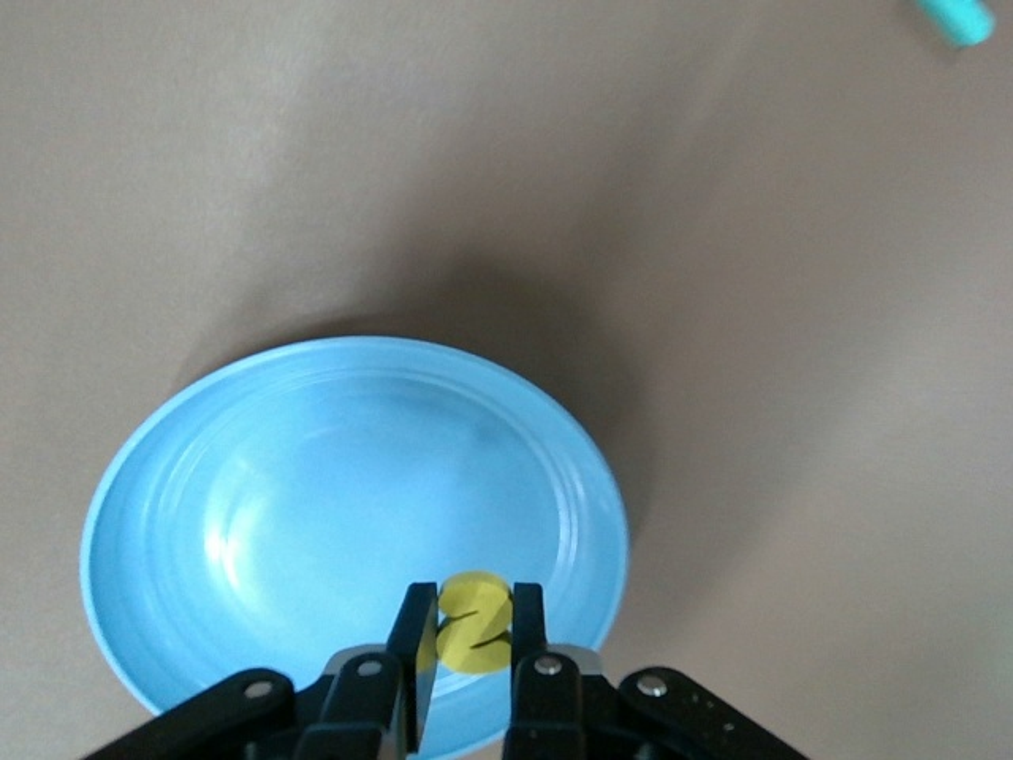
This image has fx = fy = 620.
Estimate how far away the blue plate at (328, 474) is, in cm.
21.2
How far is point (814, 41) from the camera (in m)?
0.210
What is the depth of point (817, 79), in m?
0.214
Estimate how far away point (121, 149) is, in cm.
18.7
